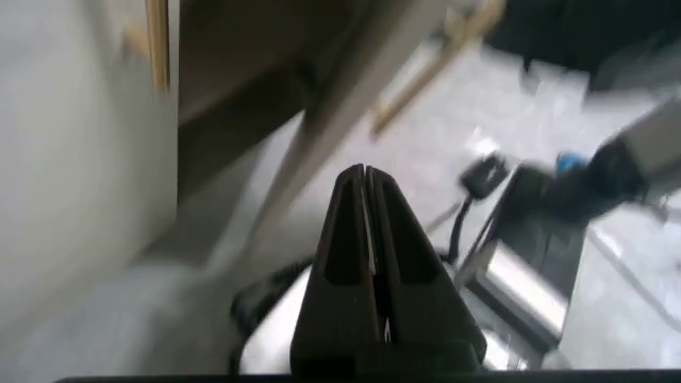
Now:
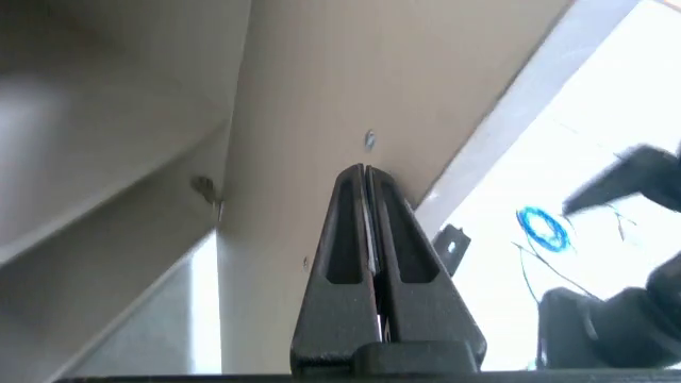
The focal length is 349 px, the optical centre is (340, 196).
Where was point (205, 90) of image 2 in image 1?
out of view
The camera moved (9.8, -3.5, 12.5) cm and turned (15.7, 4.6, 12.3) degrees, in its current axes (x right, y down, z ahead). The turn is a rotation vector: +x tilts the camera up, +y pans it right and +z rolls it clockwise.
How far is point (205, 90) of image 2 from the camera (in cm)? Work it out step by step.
Match in image 1: out of view, so can't triangulate
Depth ≈ 54.3 cm
